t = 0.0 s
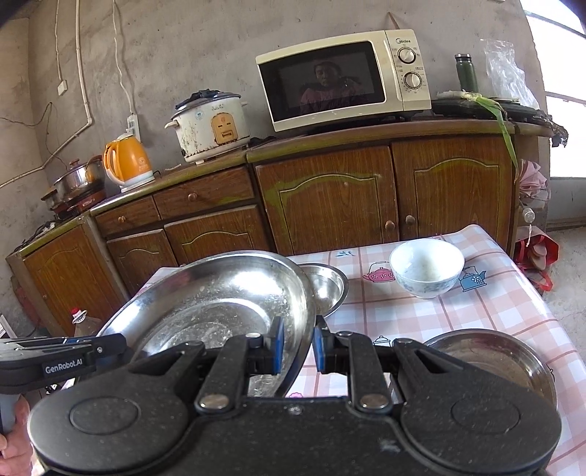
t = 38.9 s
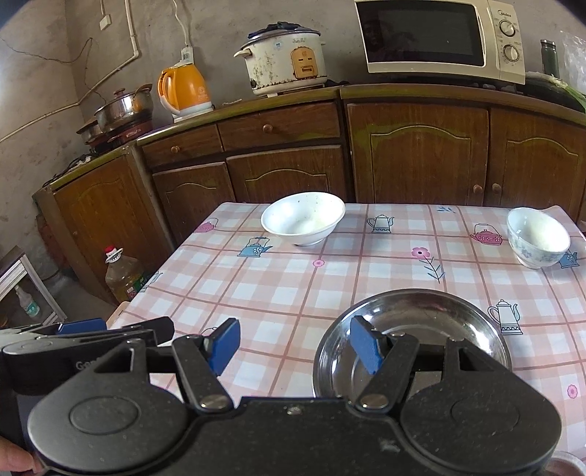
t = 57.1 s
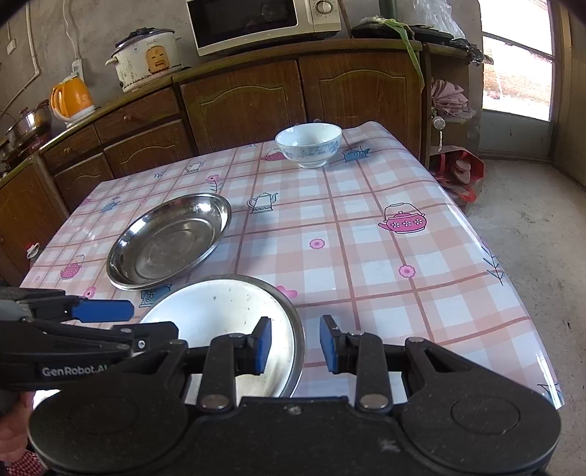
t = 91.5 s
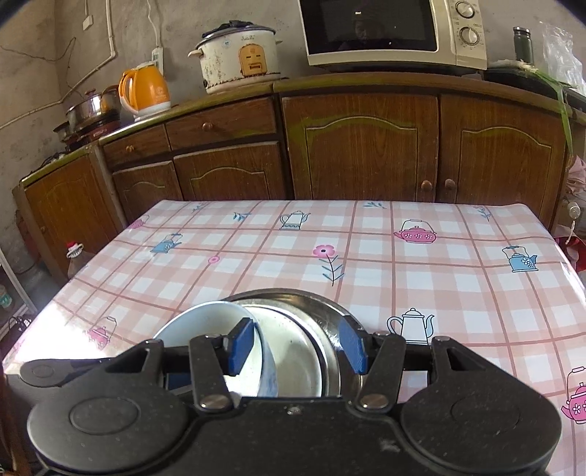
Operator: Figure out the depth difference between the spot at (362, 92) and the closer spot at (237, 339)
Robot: about 45.3 cm
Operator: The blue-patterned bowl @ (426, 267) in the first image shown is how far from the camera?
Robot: about 45.8 cm
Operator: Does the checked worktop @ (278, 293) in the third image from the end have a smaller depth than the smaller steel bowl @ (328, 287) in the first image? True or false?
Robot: true
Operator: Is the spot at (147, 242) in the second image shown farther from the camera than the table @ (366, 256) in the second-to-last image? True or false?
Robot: true
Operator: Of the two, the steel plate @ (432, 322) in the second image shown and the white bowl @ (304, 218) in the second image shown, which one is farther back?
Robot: the white bowl
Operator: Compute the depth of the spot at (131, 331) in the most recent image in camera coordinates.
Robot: about 32.8 cm
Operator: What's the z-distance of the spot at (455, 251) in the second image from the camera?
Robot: about 40.7 cm
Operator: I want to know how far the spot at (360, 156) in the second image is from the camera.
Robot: about 67.7 cm
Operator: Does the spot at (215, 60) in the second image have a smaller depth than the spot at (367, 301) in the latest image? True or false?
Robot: false
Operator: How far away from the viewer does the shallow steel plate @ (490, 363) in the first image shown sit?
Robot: about 26.1 cm
